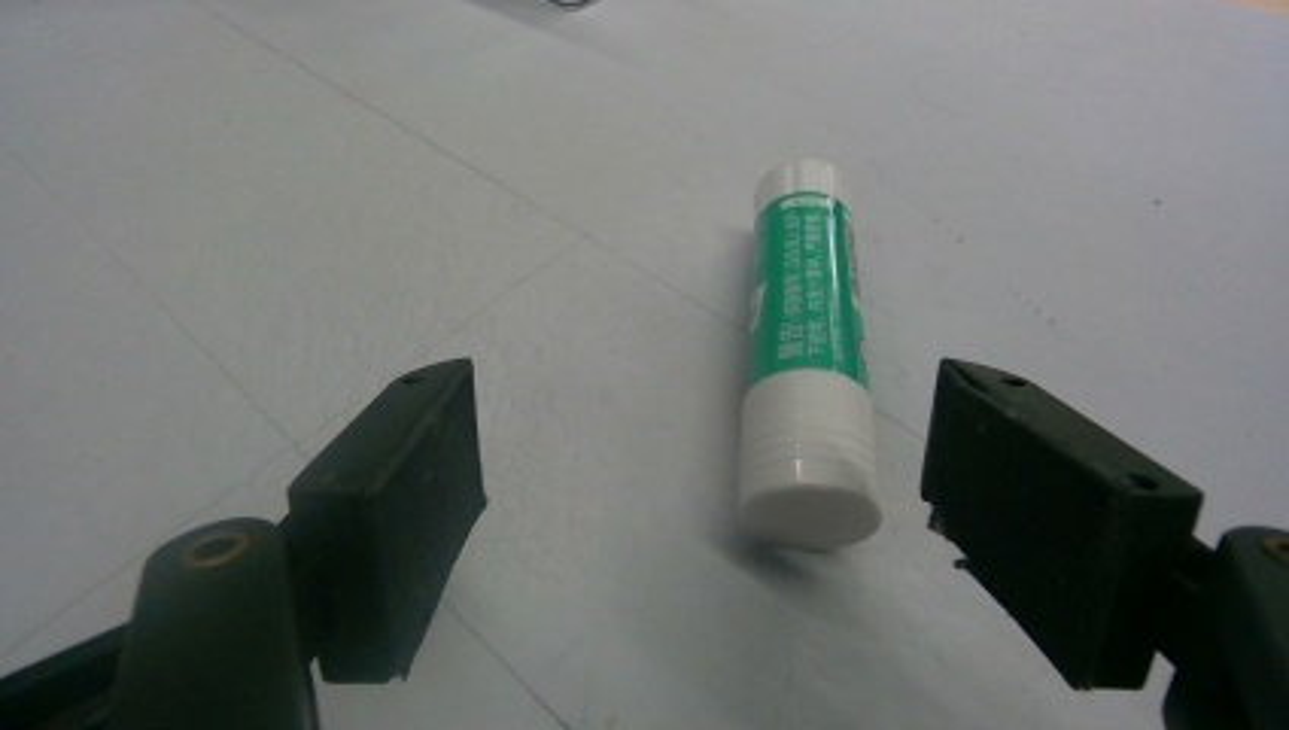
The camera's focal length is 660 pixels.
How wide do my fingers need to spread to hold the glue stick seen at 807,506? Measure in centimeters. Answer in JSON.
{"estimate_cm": 2.2}
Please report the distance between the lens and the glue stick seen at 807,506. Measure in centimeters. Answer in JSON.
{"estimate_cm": 11.9}
